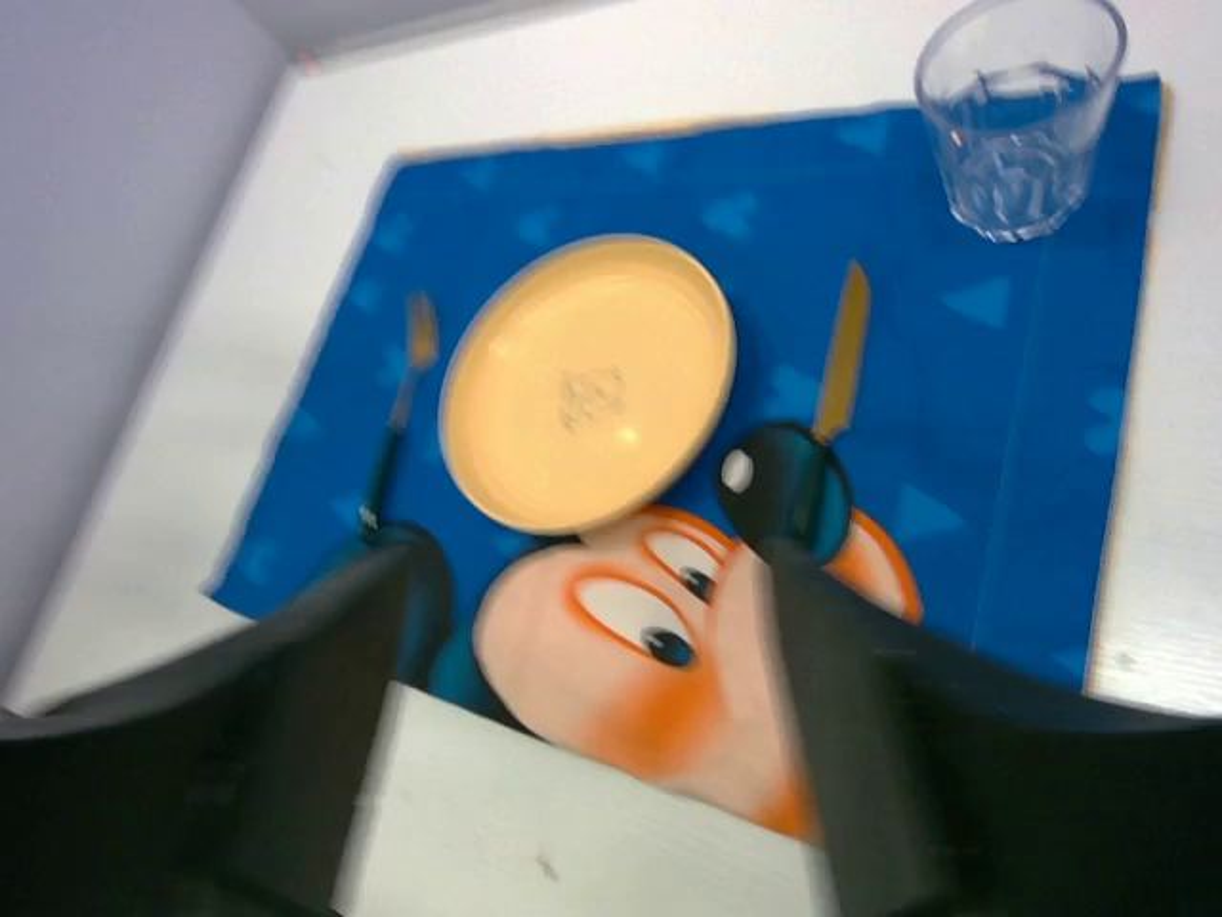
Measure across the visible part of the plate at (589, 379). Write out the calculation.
Real span ≈ 19.9 cm
Edge pixels: (471, 501), (704, 268)
Apparent span = sqrt((704 - 471)^2 + (501 - 268)^2) = 330 px
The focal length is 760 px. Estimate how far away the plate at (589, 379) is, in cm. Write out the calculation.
Distance from the camera = focal length * real span / apparent span = 760 * 19.9 / 330 = 45.8 cm
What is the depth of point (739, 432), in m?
0.423
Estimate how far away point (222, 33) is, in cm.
78.8
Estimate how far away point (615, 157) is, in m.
0.547
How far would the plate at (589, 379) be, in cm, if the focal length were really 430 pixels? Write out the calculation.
Distance from the camera = focal length * real span / apparent span = 430 * 19.9 / 330 = 25.9 cm
